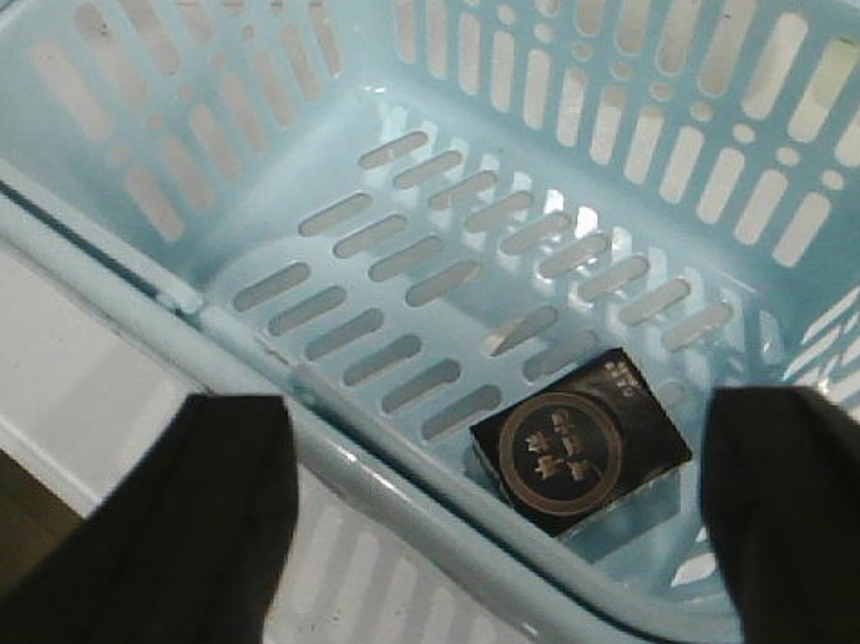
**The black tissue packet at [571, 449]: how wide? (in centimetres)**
About 5.1 centimetres

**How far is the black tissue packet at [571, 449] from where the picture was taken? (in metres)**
About 0.354 metres

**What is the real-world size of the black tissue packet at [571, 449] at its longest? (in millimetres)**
About 72 millimetres

